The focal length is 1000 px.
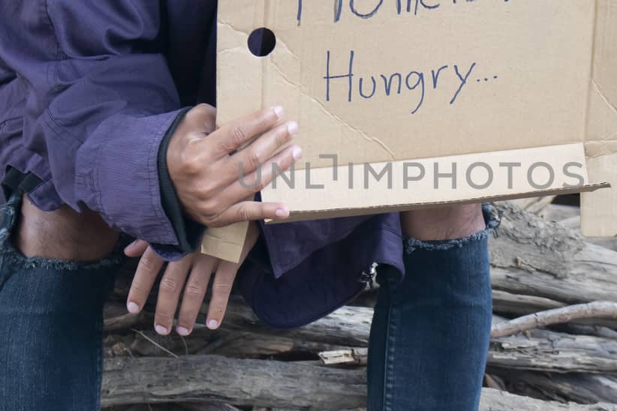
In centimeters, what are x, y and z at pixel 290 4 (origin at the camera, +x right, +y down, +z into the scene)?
(-2, -26, 128)

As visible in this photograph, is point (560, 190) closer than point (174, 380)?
Yes

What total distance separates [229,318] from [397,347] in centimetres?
42

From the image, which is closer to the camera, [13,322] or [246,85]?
[246,85]

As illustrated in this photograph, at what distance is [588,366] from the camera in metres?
2.11

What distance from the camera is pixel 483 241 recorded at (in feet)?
5.63

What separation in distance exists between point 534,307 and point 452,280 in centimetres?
60

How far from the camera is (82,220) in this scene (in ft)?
5.18

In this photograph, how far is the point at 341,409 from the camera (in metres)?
2.01

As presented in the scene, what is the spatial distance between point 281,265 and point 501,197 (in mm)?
427

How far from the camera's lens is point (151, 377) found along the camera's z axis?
1.96 m

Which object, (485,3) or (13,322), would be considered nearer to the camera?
(485,3)

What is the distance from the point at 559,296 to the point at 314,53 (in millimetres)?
1156

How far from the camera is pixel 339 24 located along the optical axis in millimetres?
1287

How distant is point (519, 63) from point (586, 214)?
9.5 inches

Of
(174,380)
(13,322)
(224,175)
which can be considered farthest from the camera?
(174,380)

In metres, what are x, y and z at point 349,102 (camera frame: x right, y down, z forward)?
(0.05, -0.13, 1.30)

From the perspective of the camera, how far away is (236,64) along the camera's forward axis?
1252 millimetres

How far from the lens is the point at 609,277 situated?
2.24 meters

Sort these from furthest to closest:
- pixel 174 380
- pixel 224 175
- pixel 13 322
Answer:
pixel 174 380
pixel 13 322
pixel 224 175

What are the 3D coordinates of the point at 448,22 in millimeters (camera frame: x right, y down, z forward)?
(186, -245, 1313)

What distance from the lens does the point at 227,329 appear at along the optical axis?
6.69 feet

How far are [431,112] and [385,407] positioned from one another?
62 centimetres
